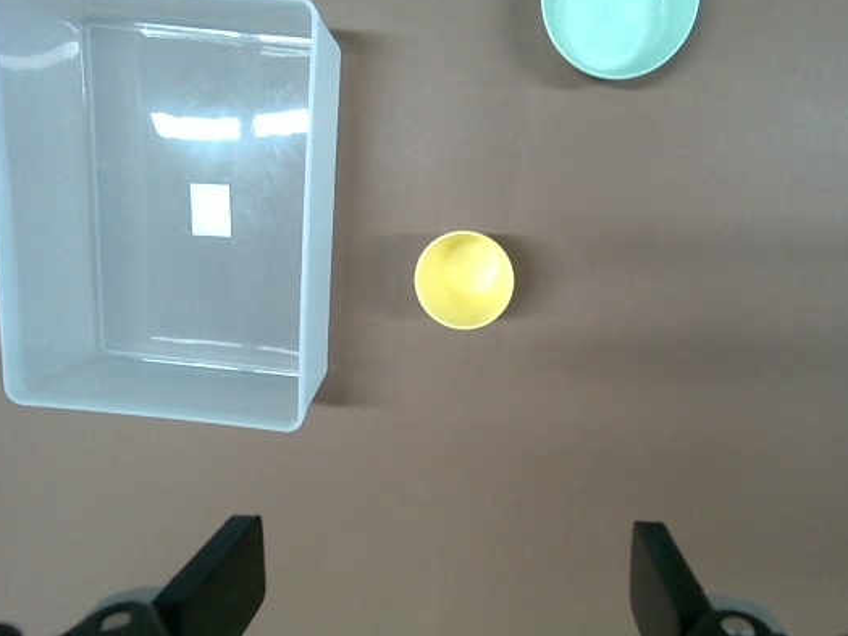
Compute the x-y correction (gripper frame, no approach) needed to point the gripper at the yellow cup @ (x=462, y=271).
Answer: The gripper should go 1.3 cm to the left and 7.0 cm up.
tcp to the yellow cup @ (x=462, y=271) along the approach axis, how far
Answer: Close to 39.9 cm.
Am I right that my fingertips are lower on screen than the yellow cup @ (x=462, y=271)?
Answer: Yes.
